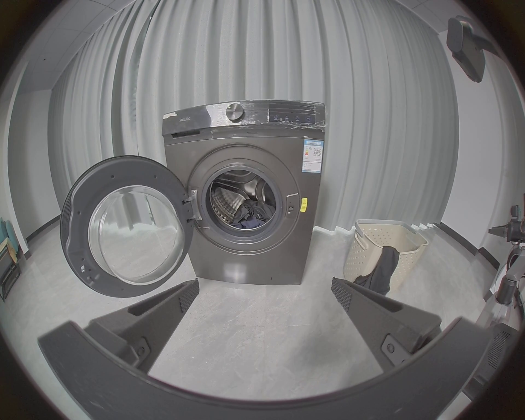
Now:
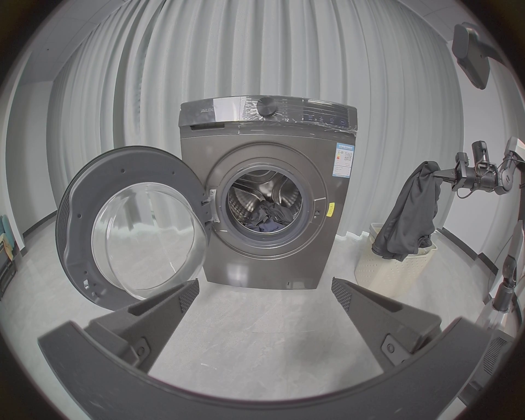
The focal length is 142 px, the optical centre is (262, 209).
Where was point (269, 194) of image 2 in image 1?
[253, 192]
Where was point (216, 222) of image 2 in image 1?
[198, 220]
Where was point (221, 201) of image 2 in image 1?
[201, 200]
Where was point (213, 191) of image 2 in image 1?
[194, 191]
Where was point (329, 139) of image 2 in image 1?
[296, 137]
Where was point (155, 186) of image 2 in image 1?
[141, 189]
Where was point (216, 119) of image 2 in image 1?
[192, 127]
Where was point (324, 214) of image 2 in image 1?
[298, 209]
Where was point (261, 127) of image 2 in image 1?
[232, 131]
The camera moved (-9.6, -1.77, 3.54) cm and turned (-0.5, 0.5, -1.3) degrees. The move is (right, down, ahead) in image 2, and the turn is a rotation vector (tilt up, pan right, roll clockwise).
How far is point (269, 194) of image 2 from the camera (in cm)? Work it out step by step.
Same point in image 1: (253, 192)
Lens distortion: small
Corrected for the turn = (253, 192) rotated by (0.5, -0.5, 1.3) degrees = (252, 191)
Parallax in x = 252 − 269 = -17 px
Pixels from centre = 252 − 262 = -10 px
Depth = (focal length × move right − pixels from centre × move ahead) ÷ parallax = (142 × (-9.6) − (-10) × 3.54) ÷ (-17) = (-1363.2 − (-35.4)) ÷ (-17) = -1327.8 ÷ (-17) = 78.1 cm
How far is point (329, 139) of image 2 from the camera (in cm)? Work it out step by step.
Same point in image 1: (296, 137)
Lens distortion: too large to triangulate
Depth by eye ≈ 39.0 cm
